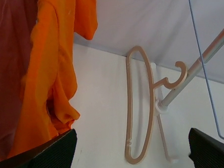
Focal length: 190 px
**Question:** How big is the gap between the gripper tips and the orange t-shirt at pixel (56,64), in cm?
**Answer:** 13.5

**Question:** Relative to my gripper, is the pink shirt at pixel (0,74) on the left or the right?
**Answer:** left

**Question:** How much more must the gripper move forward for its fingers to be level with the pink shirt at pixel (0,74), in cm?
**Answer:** 9.0

